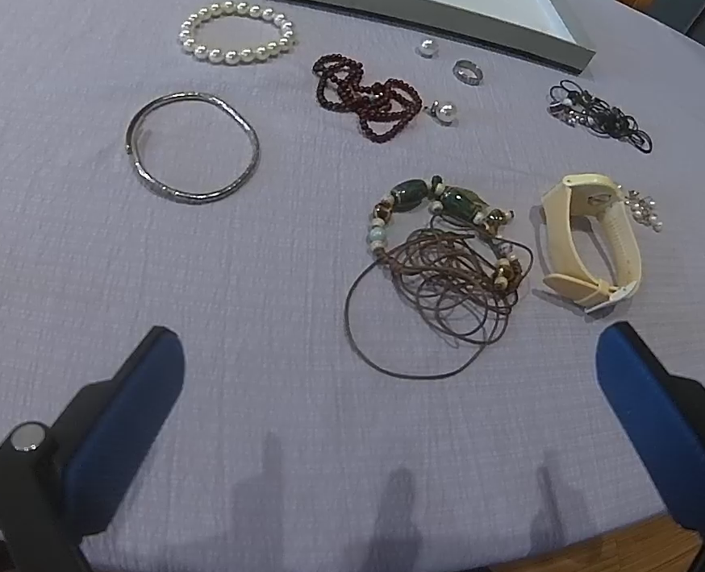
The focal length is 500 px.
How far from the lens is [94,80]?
23.8cm

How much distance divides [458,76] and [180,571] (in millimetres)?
335

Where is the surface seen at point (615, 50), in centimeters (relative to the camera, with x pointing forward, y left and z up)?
(43.7, -28.5, 24.7)

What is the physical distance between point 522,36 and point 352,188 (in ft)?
0.727

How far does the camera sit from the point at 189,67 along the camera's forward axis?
261 mm

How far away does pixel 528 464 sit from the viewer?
204 millimetres

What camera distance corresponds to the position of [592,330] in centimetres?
24.8

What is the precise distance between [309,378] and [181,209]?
96mm

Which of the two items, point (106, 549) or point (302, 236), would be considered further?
point (302, 236)

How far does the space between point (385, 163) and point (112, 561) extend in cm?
23.4

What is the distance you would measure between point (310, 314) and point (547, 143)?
214mm

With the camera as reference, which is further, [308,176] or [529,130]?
[529,130]

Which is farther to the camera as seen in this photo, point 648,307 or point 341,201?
point 648,307

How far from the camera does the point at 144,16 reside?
0.271m

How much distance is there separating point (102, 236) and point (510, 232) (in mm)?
211

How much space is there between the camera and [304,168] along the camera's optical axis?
9.80 inches

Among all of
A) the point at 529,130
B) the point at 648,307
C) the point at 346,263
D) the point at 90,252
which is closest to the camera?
the point at 90,252

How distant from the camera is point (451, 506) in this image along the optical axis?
188mm

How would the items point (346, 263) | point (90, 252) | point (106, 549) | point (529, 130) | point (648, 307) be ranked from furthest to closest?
point (529, 130) → point (648, 307) → point (346, 263) → point (90, 252) → point (106, 549)

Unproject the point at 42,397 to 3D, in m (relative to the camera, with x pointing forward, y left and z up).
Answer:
(0.164, 0.121, -0.049)

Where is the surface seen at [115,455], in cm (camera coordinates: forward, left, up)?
(8.1, 4.4, -3.3)

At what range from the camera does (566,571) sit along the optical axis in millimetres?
843

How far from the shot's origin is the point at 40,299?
0.180 metres
